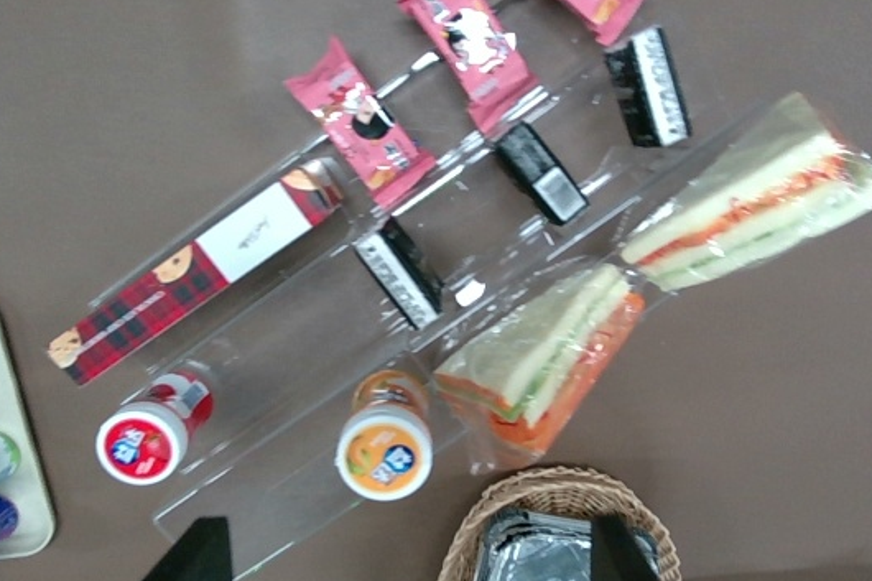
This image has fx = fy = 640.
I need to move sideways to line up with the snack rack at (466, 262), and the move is 0.7 inches to the right.
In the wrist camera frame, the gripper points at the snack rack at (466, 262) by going up.
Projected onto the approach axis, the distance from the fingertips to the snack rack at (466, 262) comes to 16.8 inches.
